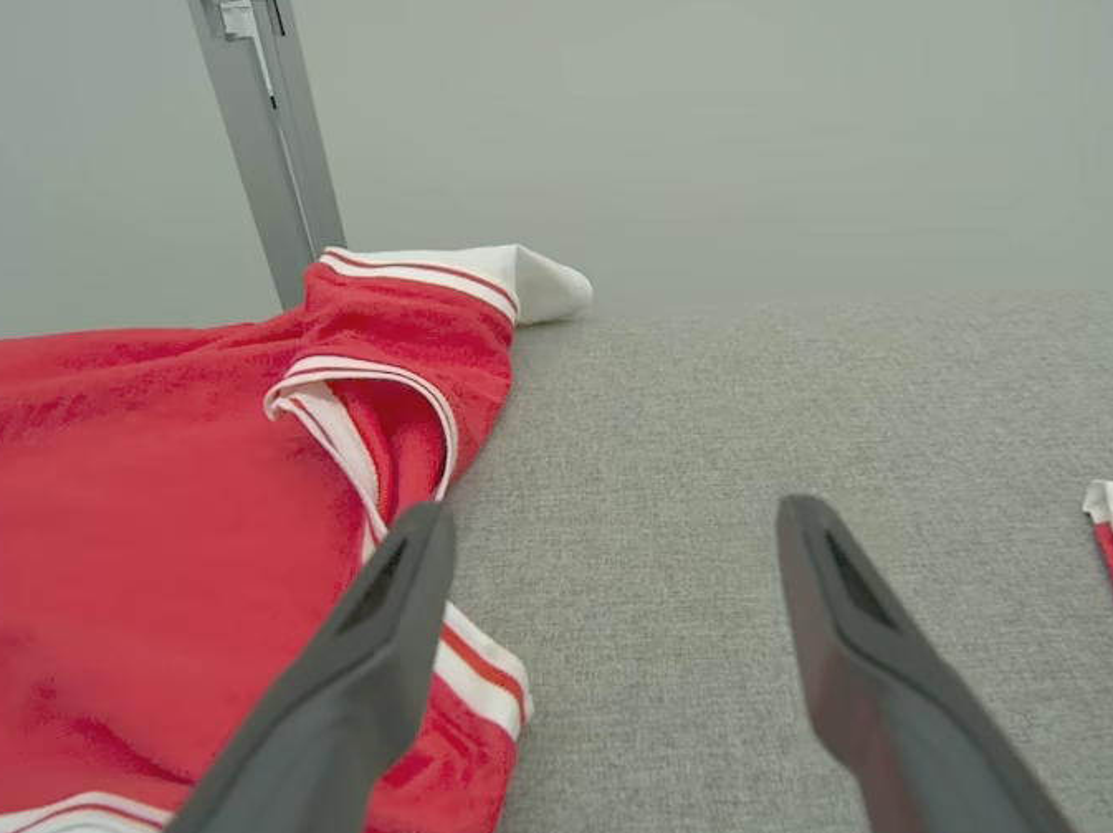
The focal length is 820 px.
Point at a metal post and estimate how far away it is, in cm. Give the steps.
Location: (247, 65)
Edges: (213, 87), (304, 61)
Size in pixels = √((304 - 213)² + (87 - 61)²) = 95 px
Real size ≈ 7.6 cm
Distance = focal length · real size / size in pixels = 820 · 7.6 / 95 = 65.6 cm
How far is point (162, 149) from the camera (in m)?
0.661
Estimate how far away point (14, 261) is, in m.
0.715
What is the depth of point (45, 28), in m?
0.608
